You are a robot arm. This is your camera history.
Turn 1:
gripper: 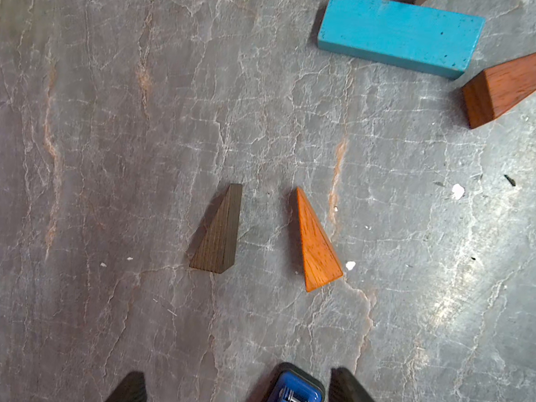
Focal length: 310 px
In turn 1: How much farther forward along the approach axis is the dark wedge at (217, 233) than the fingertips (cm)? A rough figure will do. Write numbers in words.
twelve centimetres
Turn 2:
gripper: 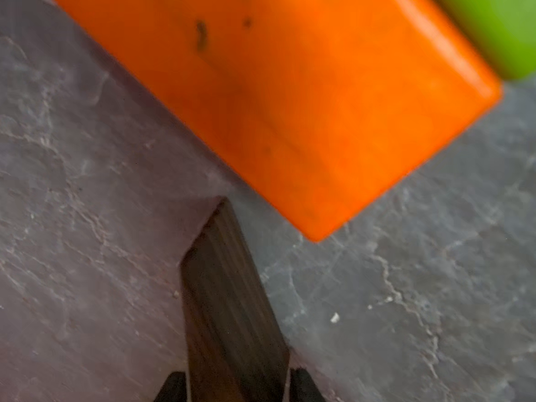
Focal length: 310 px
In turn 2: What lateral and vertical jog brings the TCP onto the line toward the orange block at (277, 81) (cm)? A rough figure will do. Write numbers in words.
right zero centimetres and up eight centimetres
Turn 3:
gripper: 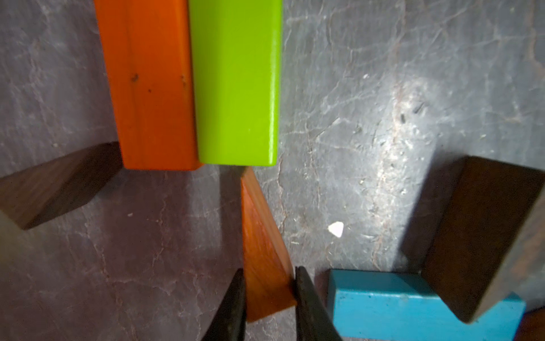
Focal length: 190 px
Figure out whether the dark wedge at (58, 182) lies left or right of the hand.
left
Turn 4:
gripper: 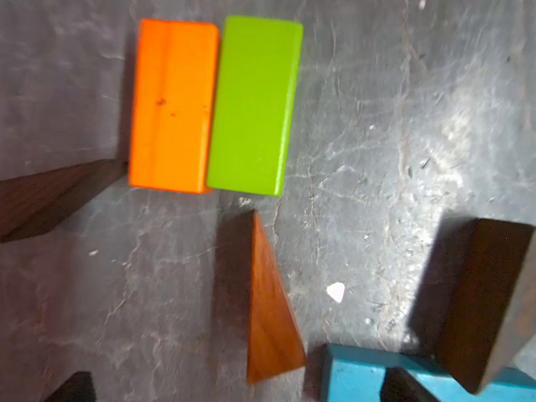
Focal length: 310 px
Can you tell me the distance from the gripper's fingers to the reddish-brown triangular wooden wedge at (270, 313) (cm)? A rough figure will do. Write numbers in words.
three centimetres
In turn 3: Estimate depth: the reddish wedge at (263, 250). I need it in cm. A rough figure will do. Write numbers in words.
eight centimetres
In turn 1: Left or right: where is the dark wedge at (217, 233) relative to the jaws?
left
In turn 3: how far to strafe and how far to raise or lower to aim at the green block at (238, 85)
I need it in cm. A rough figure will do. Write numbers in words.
left one centimetre and up eight centimetres
